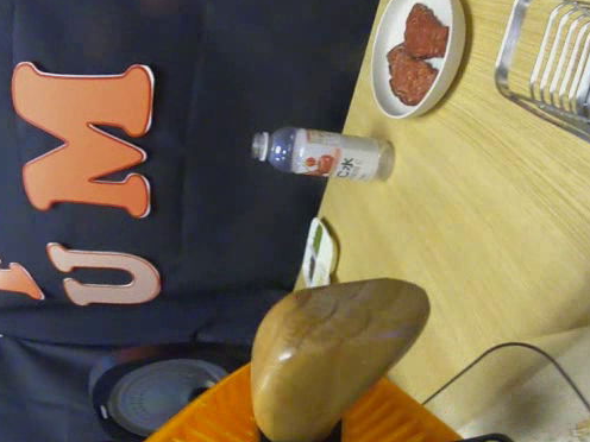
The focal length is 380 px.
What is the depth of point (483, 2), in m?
0.318
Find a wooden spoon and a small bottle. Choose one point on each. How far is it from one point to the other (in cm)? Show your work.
Wooden spoon: at (332, 373), depth: about 7.4 cm
Small bottle: at (311, 153), depth: about 46.9 cm
Offset across the image: about 8.8 cm
Depth offset = 46.9 - 7.4 = 39.5 cm
Distance = sqrt(offset across the image^2 + depth offset^2) = sqrt(8.8^2 + 39.5^2) = 40.5 cm
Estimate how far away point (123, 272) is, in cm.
83.5
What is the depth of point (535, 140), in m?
0.259
